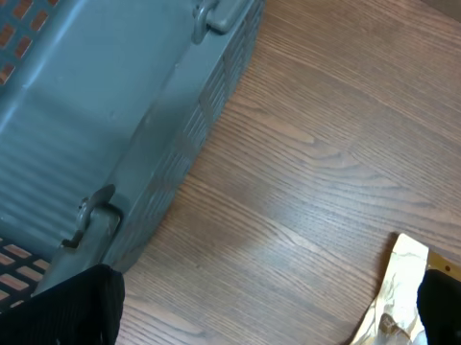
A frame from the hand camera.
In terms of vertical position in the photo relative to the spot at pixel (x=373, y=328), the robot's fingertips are further up.
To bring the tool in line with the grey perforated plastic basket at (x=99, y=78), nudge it left.
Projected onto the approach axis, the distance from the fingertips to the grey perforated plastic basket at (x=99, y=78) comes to 34 cm.
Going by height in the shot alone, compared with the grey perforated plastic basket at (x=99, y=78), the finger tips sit lower.
